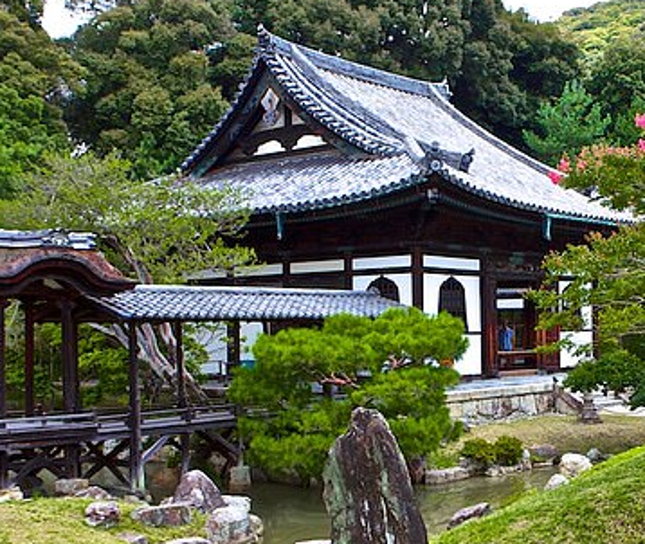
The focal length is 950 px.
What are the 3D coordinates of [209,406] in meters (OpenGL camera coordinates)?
(-2.05, -2.44, -17.13)

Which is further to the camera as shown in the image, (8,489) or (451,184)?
(451,184)

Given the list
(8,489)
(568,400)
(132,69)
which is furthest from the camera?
(132,69)

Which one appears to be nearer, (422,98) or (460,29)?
(422,98)

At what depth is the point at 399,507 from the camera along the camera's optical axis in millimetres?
7222

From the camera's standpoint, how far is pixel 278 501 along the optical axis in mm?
15573

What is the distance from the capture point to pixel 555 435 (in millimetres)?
19111

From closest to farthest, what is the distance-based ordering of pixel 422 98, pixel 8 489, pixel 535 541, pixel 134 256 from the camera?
1. pixel 535 541
2. pixel 8 489
3. pixel 134 256
4. pixel 422 98

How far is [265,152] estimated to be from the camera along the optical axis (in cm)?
2569

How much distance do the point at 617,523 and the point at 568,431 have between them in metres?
12.3

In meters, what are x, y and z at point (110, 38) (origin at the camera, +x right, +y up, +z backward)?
(-8.72, 9.56, -40.04)

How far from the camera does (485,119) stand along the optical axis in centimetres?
4483

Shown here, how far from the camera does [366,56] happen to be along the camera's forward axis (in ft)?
140

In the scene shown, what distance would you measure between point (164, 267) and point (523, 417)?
8.65 meters

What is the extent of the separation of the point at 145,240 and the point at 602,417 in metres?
10.8

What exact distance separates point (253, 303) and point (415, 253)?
4560mm

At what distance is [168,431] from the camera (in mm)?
15939

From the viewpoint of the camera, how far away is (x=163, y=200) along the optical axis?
18478 mm

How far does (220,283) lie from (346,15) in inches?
875

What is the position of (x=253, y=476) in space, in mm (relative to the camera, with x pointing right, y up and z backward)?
(-1281, -3772, -17305)

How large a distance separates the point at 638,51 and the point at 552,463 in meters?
29.9

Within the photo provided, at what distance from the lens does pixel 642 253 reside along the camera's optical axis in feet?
30.4

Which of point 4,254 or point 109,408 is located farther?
point 109,408
